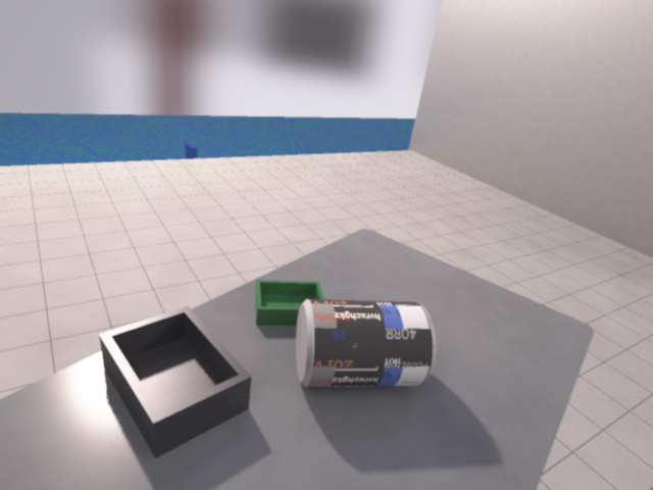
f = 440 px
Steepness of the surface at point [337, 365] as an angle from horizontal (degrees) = 80
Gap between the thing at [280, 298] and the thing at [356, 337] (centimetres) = 3.4
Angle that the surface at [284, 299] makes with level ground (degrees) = 2
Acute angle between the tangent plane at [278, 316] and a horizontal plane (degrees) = 90
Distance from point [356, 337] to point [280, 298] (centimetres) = 15.7
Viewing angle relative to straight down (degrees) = 63
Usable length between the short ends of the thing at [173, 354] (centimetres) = 9.3
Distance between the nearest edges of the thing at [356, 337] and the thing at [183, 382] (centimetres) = 4.3
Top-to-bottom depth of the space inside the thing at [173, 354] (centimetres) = 2.9
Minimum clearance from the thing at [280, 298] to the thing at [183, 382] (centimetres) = 6.4
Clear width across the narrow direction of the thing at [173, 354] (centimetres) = 6.3
